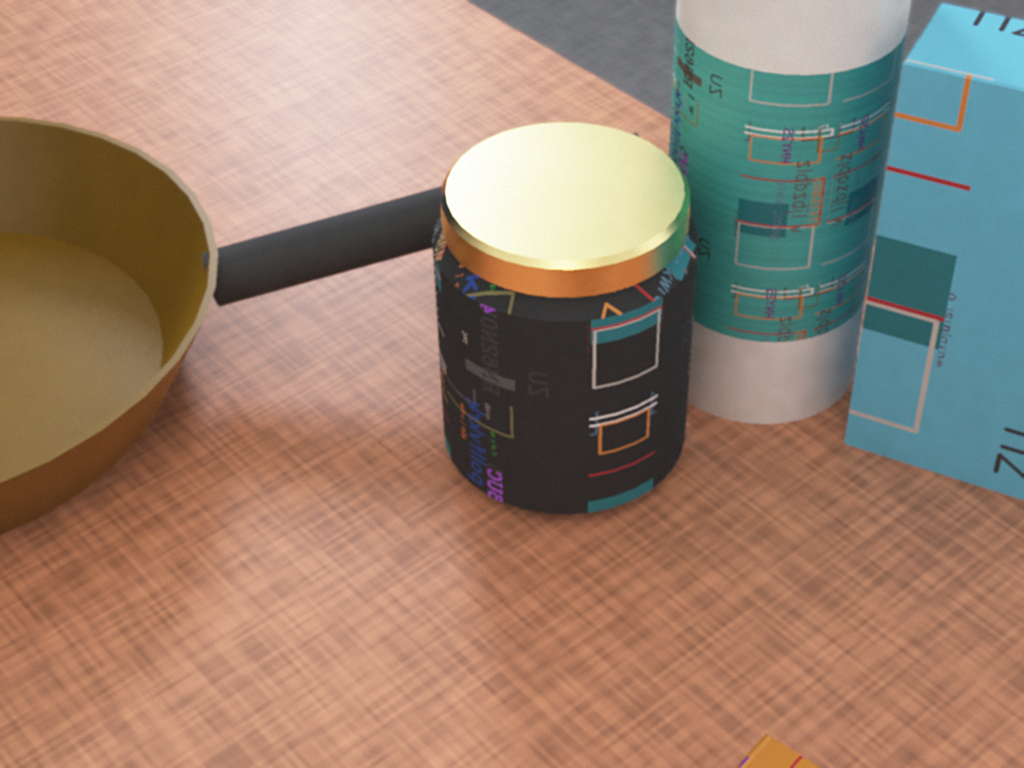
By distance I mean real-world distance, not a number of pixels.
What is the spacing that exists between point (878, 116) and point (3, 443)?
1.098 ft

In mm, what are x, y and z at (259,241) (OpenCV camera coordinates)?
(-96, -54, 643)

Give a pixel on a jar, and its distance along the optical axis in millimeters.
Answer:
(565, 316), 533 millimeters

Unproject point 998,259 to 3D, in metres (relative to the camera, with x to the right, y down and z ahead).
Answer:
(0.156, -0.040, 0.542)

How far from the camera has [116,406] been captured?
0.640m

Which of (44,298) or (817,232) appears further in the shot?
(44,298)

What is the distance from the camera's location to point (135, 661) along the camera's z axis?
55.2cm

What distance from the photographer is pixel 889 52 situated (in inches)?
21.31

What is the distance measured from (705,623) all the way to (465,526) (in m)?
0.092

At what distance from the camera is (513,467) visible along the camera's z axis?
58.1cm

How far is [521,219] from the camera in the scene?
0.540 meters

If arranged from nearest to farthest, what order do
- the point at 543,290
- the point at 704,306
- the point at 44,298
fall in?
the point at 543,290
the point at 704,306
the point at 44,298

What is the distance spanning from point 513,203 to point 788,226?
0.316ft

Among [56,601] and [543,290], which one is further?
[56,601]

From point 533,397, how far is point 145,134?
31.5 centimetres

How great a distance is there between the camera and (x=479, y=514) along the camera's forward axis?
59.9 centimetres

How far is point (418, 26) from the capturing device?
0.857m

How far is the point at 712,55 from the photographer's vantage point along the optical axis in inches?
21.33
